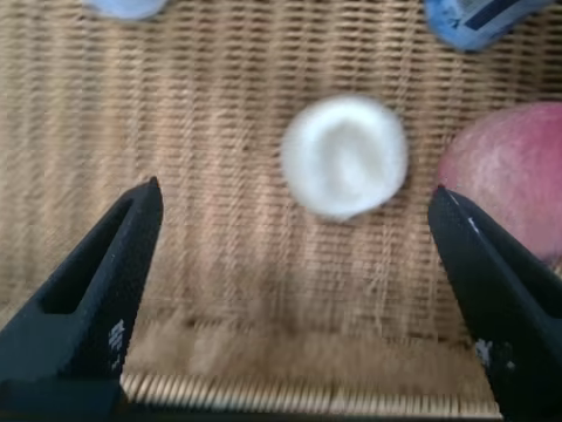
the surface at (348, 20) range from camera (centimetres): 20.5
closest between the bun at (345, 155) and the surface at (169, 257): bun at (345, 155)
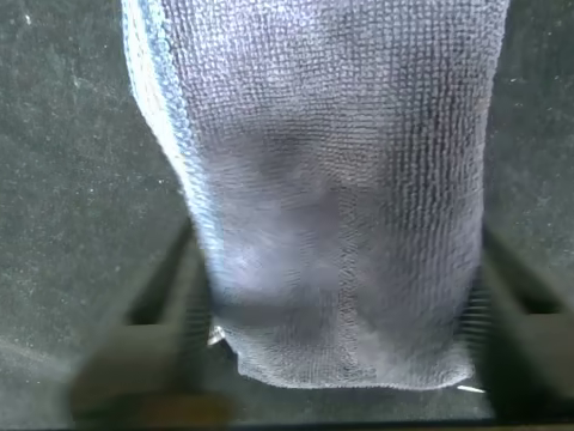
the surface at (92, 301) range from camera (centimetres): 15.2
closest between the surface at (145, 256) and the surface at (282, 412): surface at (145, 256)
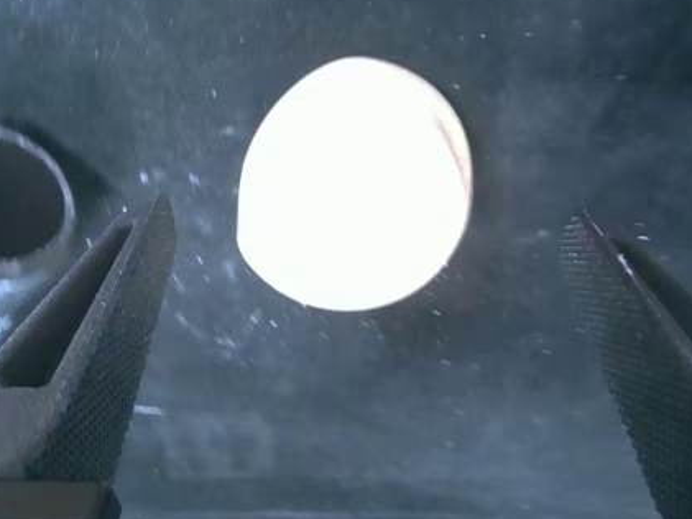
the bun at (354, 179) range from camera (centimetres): 11.5
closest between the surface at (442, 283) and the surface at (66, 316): surface at (66, 316)
